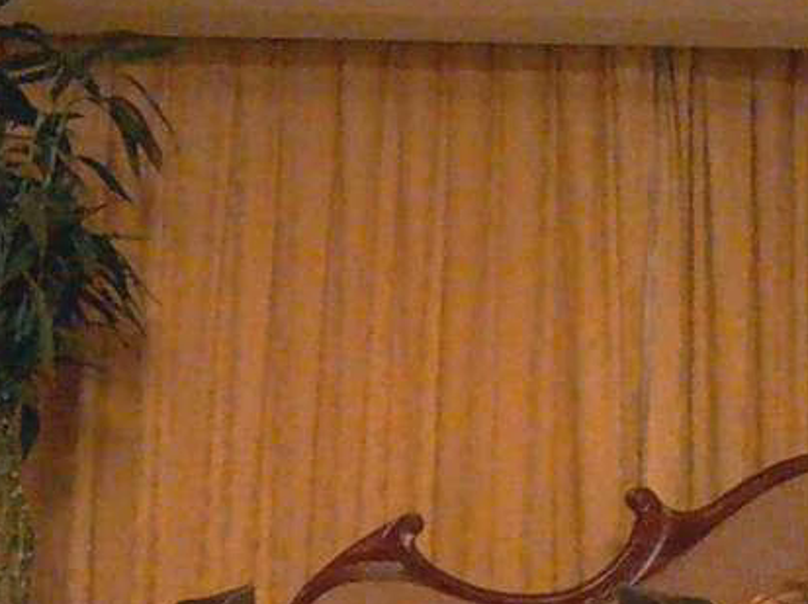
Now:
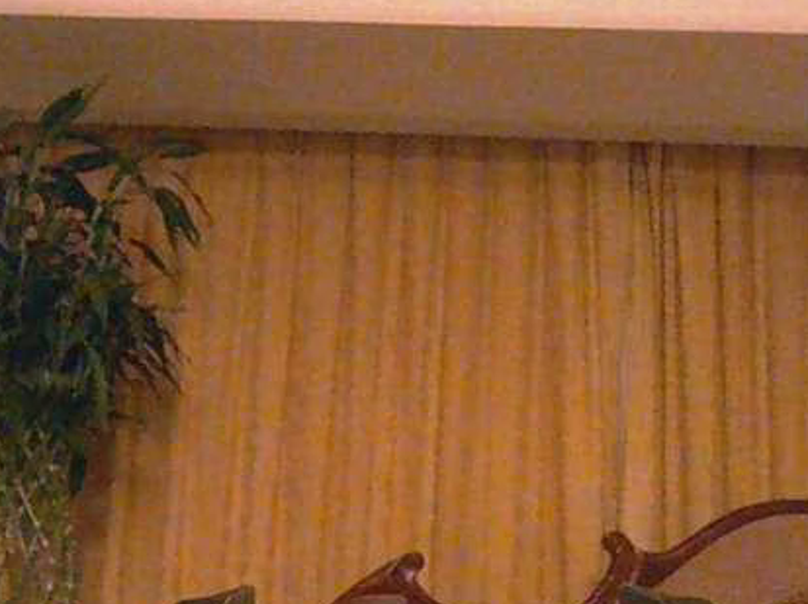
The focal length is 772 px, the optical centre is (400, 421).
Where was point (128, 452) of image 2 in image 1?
[94, 405]
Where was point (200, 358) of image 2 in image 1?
[168, 296]
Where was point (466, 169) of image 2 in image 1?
[469, 80]
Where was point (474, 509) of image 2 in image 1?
[480, 463]
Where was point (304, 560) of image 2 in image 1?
[292, 521]
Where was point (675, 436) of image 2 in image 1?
[704, 381]
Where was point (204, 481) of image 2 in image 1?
[180, 436]
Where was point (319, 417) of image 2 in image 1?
[307, 363]
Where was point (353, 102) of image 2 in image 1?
out of view
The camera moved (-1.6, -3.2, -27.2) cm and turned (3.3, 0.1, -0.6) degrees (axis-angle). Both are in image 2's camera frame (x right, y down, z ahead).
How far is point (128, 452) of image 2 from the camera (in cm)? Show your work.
In image 1: (94, 405)
Lens distortion: small
Without the rotation = (94, 405) rotated by (-3.3, -0.1, 0.6) degrees = (92, 446)
Parallax in x = 92 − 128 = -36 px
Pixels from centre = 92 − 400 = -308 px
Depth = (focal length × move right − pixels from centre × move ahead) ÷ parallax = (772 × (-1.6) − (-308) × (-27.2)) ÷ (-36) = (-1235.2 − 8377.6) ÷ (-36) = -9612.8 ÷ (-36) = 267.0 cm
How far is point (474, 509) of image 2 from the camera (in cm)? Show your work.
In image 1: (480, 463)
Lens distortion: small
Without the rotation = (480, 463) rotated by (-3.3, -0.1, 0.6) degrees = (478, 509)
Parallax in x = 478 − 474 = 4 px, too small to triangulate
Estimated depth ≈ 264.4 cm
